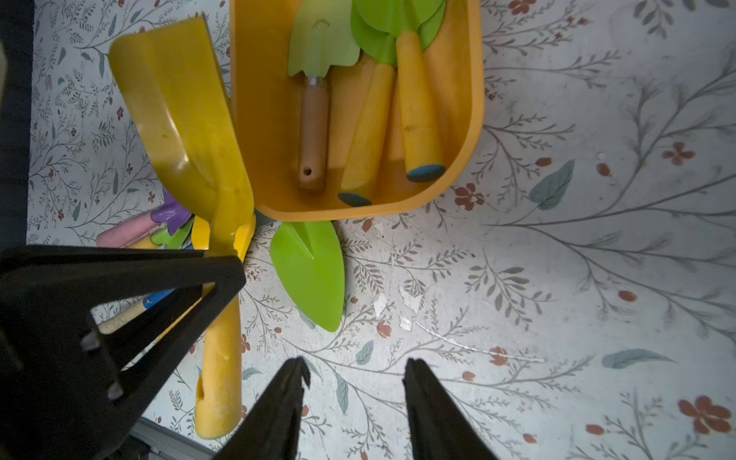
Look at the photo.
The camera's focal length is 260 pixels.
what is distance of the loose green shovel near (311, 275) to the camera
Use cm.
23.6 centimeters
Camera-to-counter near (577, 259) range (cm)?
16.4 centimeters
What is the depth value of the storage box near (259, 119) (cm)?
20.8 centimeters
